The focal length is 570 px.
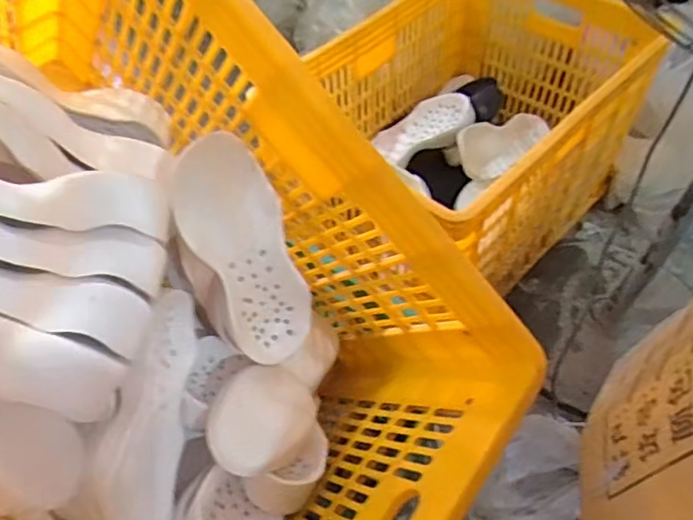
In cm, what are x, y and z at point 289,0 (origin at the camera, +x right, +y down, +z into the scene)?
(-16.8, -75.5, 166.5)

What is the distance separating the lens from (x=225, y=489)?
26.32 inches

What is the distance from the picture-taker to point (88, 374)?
467 mm

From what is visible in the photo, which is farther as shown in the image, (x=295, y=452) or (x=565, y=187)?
(x=565, y=187)

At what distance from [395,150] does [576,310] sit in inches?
19.58

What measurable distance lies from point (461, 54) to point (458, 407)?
3.483 ft

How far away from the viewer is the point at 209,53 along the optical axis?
560mm

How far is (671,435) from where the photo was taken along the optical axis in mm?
379

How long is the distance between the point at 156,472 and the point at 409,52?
1.017m

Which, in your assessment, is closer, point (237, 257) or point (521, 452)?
point (237, 257)

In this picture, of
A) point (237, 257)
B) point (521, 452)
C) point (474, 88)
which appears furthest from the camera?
point (474, 88)

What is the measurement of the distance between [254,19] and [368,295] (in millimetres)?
352

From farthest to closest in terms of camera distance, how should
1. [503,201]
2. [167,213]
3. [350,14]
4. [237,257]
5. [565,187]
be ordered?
[350,14], [565,187], [503,201], [237,257], [167,213]

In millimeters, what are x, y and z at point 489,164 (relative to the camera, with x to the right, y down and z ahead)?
(302, -203, 1249)

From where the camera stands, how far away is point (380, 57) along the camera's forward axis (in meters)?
1.212

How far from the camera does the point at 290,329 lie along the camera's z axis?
2.266 feet

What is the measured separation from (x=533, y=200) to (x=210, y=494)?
2.410 feet

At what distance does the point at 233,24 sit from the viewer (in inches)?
19.96

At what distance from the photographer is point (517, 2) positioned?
4.201 feet

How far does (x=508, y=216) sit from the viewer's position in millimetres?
949

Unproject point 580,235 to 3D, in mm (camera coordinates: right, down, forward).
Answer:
(521, -54, 1325)

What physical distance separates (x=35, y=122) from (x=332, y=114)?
30.8 cm

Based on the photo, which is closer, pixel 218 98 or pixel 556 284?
pixel 218 98
